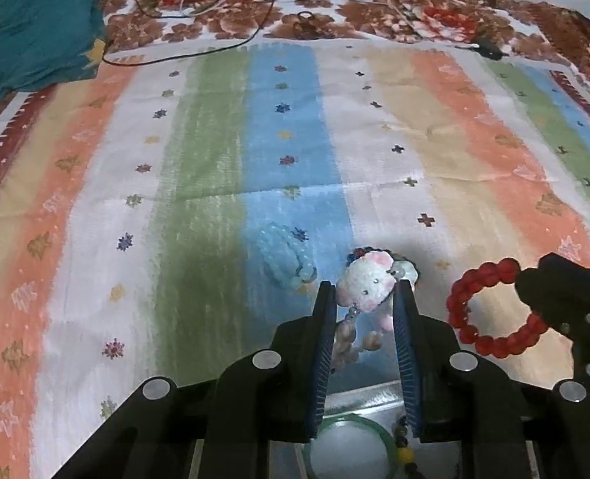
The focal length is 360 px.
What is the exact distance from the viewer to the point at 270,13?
724 mm

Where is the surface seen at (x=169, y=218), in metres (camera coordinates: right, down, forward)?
(-0.141, -0.021, 0.388)

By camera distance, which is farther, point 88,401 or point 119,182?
point 119,182

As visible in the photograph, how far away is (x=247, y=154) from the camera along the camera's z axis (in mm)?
455

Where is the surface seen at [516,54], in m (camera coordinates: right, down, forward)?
(0.546, -0.469, 0.703)

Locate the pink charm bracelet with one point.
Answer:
(366,282)

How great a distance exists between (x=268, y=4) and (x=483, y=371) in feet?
2.971

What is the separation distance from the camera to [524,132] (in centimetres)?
50.3

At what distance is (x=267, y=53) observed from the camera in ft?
2.046

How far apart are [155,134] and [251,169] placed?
6.50 inches

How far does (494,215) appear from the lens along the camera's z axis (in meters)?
0.389

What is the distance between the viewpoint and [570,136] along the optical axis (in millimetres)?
516

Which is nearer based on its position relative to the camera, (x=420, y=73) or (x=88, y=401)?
(x=88, y=401)

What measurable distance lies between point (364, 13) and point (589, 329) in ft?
2.804

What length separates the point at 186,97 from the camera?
0.530 meters

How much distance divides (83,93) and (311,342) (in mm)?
673

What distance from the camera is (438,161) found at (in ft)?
1.452

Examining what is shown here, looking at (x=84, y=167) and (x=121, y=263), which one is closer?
(x=121, y=263)
